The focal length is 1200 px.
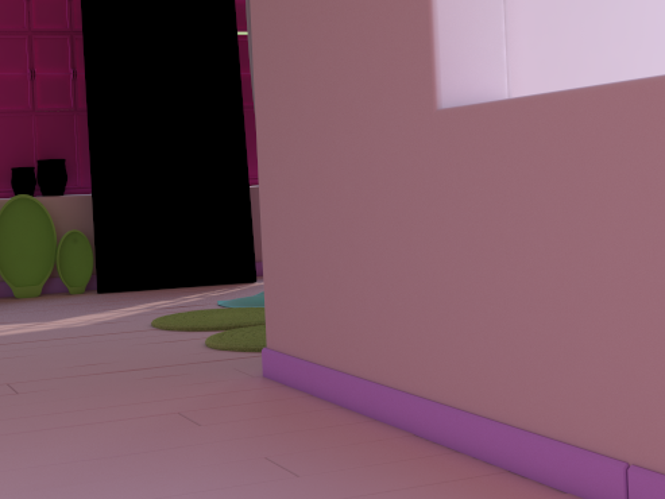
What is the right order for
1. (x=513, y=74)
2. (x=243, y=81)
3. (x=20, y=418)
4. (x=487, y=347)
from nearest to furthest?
(x=487, y=347)
(x=513, y=74)
(x=20, y=418)
(x=243, y=81)

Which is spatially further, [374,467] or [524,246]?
[374,467]

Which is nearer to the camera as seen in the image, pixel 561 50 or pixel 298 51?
pixel 561 50

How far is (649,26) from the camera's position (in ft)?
11.9

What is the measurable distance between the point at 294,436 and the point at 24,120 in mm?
5904

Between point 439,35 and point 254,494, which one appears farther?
point 439,35

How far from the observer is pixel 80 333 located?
20.4 feet

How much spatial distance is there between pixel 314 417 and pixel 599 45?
1.44 m

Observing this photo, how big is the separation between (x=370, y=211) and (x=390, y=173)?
0.19 metres

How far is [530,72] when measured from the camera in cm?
347

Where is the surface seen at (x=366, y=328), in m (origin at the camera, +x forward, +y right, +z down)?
(3.76, 0.11, 0.25)

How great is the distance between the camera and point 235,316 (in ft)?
21.0

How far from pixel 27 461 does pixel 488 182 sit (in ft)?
4.90

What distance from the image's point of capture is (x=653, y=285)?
8.14ft

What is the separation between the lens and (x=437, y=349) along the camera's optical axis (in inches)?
132

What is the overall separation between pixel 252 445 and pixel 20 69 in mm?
6047

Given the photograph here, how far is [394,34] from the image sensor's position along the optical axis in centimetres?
345

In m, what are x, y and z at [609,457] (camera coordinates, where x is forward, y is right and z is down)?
(2.66, 0.61, 0.46)

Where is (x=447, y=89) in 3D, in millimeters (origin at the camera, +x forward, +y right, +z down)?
(3270, 314, -439)

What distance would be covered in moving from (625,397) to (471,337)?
25.2 inches

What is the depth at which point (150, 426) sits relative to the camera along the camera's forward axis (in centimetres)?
376

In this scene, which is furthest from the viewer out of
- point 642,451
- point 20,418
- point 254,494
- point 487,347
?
point 20,418

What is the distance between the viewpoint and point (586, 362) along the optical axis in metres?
2.71
